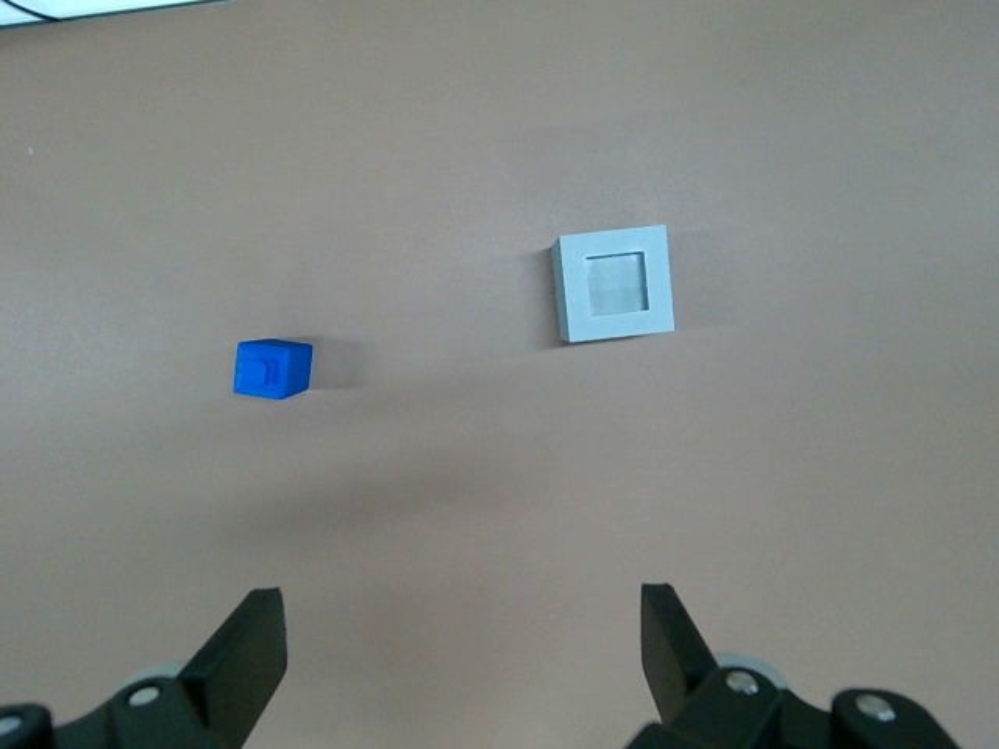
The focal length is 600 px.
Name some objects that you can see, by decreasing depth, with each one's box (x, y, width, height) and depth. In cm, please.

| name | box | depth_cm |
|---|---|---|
| blue cube | [234, 339, 78, 60] | 52.0 |
| light blue square block | [551, 225, 123, 117] | 51.1 |

